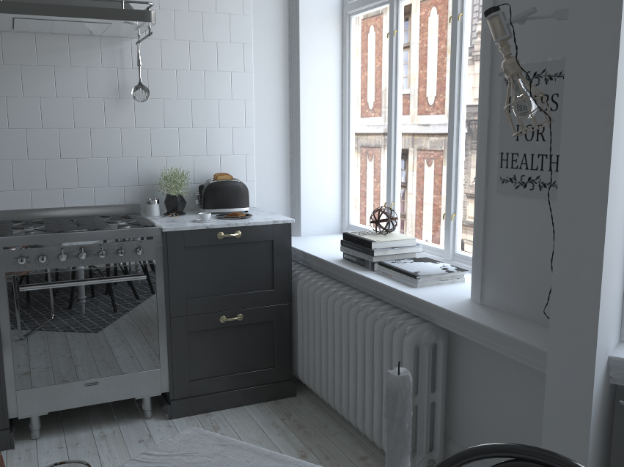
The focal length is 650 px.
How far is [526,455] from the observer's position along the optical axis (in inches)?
49.3

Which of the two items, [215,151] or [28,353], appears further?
[215,151]

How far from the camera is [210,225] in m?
3.38

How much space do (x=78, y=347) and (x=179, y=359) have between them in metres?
0.51

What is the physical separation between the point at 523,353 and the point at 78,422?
236 centimetres

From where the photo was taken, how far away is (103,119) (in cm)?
367

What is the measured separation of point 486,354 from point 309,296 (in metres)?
1.17

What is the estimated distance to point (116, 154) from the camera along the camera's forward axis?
373 cm

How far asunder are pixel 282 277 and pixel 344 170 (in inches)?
38.9

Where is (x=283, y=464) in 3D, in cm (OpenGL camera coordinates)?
(-6, -47, -132)

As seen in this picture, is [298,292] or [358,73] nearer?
[298,292]

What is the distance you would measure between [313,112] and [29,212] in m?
1.78

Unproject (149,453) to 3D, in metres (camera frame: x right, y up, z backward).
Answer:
(-0.34, -0.47, -1.36)

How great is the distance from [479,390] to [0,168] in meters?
2.70

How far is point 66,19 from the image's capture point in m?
3.07

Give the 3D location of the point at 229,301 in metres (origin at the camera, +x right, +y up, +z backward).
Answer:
(-0.45, -0.37, -3.49)

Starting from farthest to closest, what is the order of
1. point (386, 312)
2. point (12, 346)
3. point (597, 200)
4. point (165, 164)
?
point (165, 164), point (12, 346), point (386, 312), point (597, 200)

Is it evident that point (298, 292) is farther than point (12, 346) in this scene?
Yes

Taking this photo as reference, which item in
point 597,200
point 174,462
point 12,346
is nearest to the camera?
point 174,462

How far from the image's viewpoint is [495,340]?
231 cm

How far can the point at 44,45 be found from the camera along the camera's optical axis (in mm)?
3497

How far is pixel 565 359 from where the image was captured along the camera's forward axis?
1.86m

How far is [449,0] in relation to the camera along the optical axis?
10.5 feet
